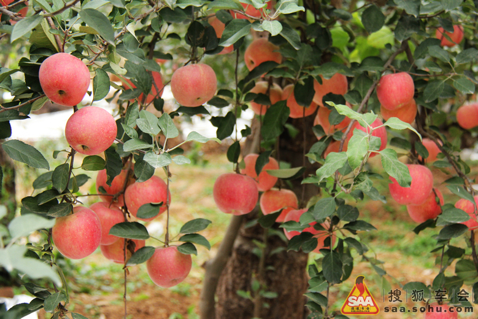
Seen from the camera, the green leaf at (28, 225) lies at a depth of 61 centimetres.
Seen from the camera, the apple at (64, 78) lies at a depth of 79 centimetres.
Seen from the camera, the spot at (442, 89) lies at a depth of 111 centimetres.
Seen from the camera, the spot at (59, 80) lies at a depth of 78 centimetres.
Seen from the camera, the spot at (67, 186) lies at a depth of 93 centimetres.
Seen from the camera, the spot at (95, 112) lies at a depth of 83 centimetres.
